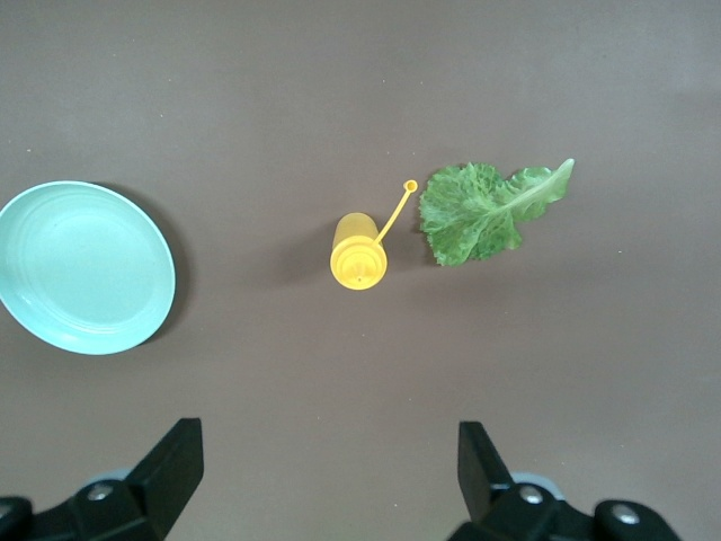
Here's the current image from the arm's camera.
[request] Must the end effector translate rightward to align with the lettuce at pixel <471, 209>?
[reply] yes
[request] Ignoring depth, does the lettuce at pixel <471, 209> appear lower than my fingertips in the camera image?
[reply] no
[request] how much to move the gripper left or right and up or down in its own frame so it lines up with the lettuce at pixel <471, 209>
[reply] 0.133 metres right, 0.092 metres up
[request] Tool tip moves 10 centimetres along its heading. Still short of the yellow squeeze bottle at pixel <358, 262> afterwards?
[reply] yes
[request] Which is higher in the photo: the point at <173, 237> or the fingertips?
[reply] the point at <173, 237>
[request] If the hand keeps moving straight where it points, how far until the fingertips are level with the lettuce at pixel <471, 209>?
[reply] 0.327 metres
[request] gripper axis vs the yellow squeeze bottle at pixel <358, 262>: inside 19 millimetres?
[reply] no
